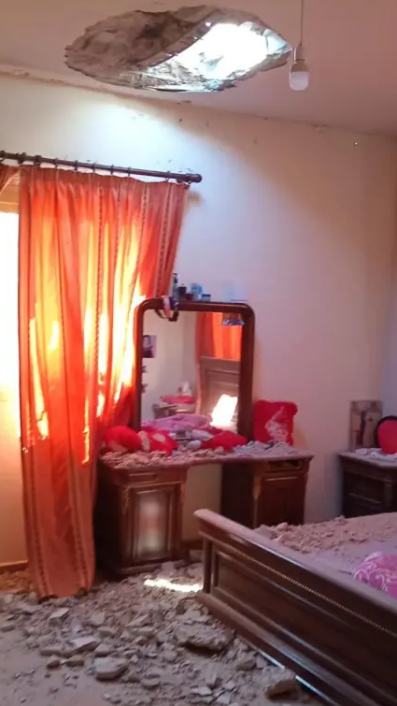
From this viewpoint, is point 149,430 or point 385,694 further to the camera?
point 149,430

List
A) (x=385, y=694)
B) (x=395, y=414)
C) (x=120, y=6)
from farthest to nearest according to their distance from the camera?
(x=395, y=414) → (x=120, y=6) → (x=385, y=694)

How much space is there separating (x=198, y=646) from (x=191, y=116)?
2725 mm

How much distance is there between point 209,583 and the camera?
3.23 metres

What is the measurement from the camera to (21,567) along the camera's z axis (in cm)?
373

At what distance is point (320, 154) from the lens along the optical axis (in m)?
4.49

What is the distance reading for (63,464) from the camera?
3.56 m

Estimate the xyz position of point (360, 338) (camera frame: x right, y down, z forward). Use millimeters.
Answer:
(1038, -90, 4717)

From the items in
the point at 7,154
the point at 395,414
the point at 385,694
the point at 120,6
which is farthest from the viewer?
the point at 395,414

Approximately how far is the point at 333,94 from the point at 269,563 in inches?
95.9

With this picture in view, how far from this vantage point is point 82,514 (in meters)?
3.56

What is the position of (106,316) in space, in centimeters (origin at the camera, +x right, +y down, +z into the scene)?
(-46, -18, 372)

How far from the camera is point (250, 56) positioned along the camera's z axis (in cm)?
314

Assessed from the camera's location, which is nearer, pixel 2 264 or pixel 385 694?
pixel 385 694

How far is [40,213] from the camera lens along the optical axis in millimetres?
3539

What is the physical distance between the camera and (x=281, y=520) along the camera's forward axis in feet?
13.3

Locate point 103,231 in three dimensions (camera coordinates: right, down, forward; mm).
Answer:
(-483, -615, 3717)

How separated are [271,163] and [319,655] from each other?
2.84 meters

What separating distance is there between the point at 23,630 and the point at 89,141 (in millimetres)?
2357

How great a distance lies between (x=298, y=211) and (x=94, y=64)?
1.59 metres

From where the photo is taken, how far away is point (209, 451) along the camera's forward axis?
12.8 ft

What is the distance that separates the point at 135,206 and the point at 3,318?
89 cm

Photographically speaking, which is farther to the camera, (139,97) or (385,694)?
(139,97)
